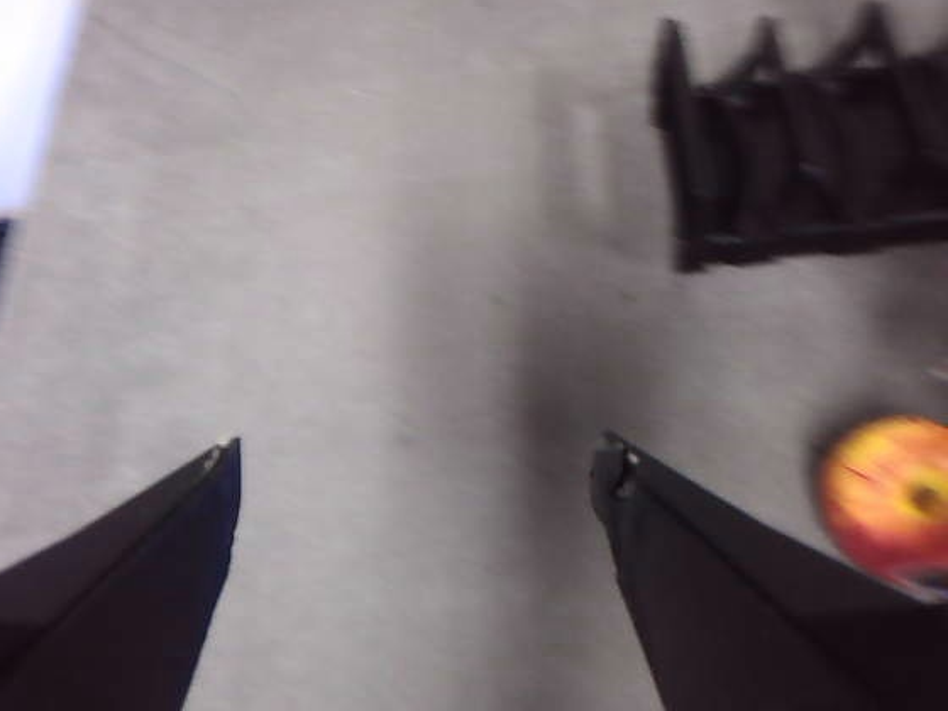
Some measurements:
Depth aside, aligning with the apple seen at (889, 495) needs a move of 7.6 in right and 4.4 in down.
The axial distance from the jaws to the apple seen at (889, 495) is 6.1 in.
